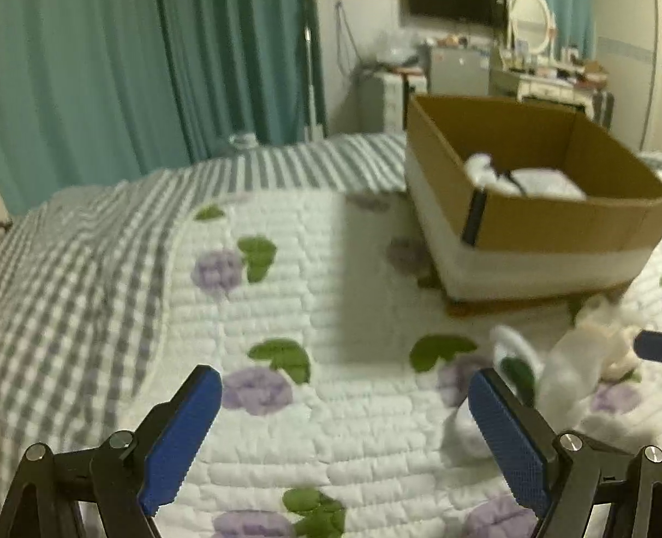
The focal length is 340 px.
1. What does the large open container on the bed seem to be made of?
Cardboard
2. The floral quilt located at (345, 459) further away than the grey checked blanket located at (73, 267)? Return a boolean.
false
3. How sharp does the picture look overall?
It looks soft and grainy, with the background rather blurry.
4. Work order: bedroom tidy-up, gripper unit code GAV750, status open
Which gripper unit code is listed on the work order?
GAV750
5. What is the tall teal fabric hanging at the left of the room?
A curtain
